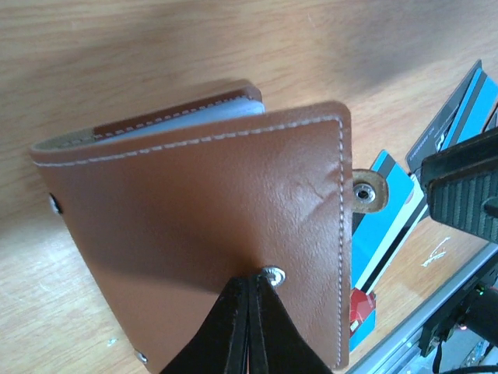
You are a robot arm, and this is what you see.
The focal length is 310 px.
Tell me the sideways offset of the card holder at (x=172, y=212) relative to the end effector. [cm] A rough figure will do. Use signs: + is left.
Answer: 2
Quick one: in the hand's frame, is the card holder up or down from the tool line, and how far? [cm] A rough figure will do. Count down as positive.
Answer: -3
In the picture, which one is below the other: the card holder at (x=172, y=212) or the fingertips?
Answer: the fingertips
